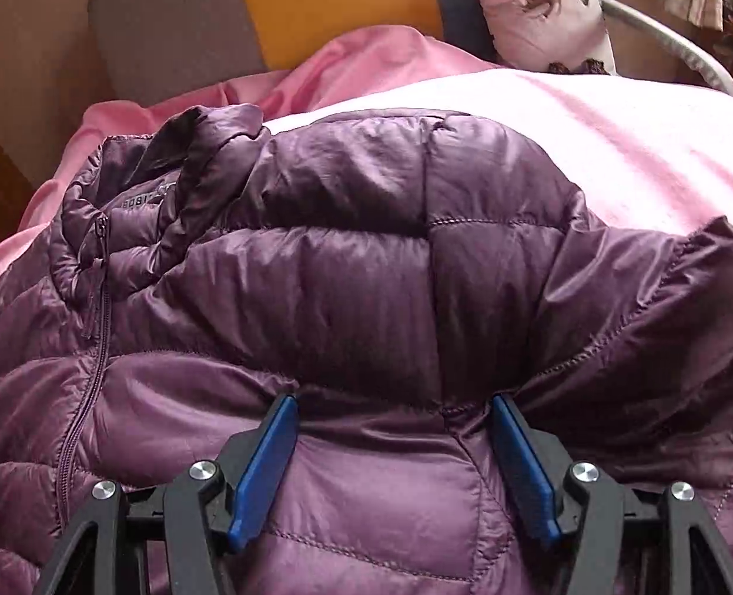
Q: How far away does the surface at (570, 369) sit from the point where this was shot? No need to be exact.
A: 0.09 meters
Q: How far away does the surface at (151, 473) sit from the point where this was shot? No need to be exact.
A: 0.10 meters
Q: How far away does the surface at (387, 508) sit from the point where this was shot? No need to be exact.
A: 0.08 meters
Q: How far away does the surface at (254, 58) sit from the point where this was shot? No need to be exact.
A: 0.62 meters
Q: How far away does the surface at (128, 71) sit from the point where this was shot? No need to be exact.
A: 0.57 meters
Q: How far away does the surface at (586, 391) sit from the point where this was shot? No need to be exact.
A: 0.09 meters
